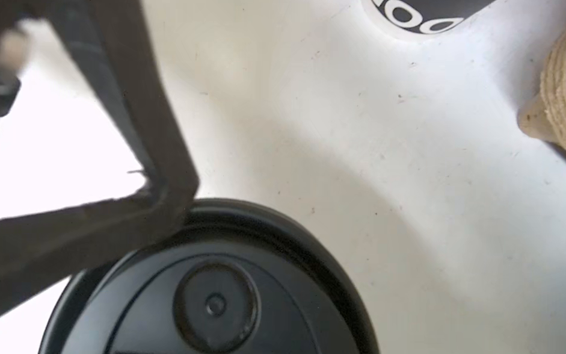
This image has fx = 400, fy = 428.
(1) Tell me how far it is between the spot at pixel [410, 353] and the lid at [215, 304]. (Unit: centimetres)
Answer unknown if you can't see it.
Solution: 16.7 centimetres
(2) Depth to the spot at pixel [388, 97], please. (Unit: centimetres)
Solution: 24.5 centimetres
